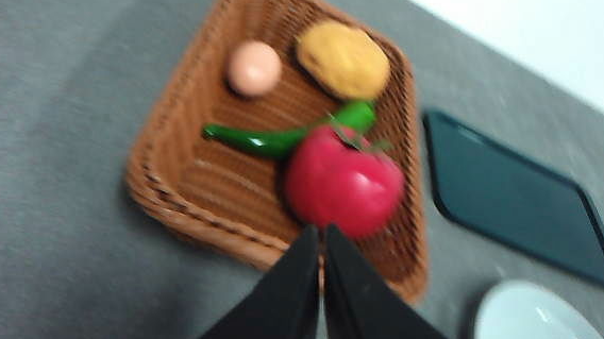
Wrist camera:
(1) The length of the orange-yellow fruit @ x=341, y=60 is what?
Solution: I make the orange-yellow fruit @ x=341, y=60 about 3.5 in.
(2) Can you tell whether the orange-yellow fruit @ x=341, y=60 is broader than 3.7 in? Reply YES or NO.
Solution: NO
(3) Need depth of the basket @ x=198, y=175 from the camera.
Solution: 13.1 in.
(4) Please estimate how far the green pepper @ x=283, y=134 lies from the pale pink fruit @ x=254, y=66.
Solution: Around 2.3 in, point to point.
